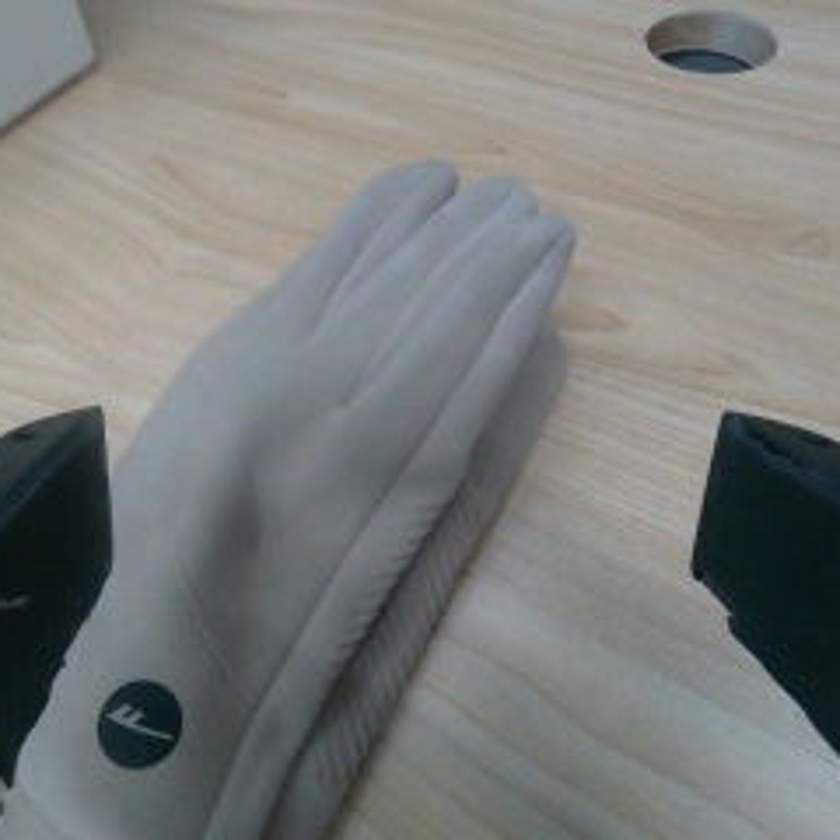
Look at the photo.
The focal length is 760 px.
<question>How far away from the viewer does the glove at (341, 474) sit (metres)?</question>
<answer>0.175 metres.</answer>
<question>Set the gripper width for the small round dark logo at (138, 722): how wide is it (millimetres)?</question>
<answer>16 millimetres.</answer>
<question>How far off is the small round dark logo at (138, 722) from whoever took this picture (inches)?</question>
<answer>5.5 inches.</answer>
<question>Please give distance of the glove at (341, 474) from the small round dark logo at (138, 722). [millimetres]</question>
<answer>67 millimetres.</answer>
